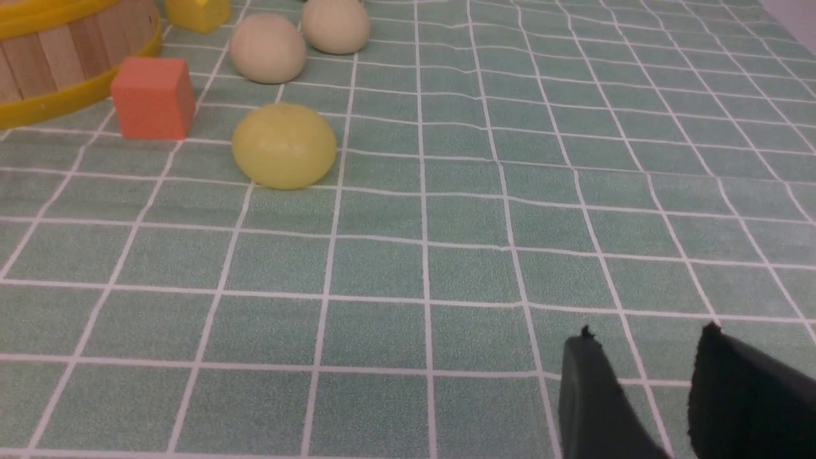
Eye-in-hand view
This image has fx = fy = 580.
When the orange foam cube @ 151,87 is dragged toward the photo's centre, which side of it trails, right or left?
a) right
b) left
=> b
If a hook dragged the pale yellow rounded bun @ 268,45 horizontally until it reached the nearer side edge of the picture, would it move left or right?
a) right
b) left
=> b
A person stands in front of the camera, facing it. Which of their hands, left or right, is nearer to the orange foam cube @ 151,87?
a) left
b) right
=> b
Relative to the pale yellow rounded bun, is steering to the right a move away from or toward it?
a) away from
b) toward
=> a
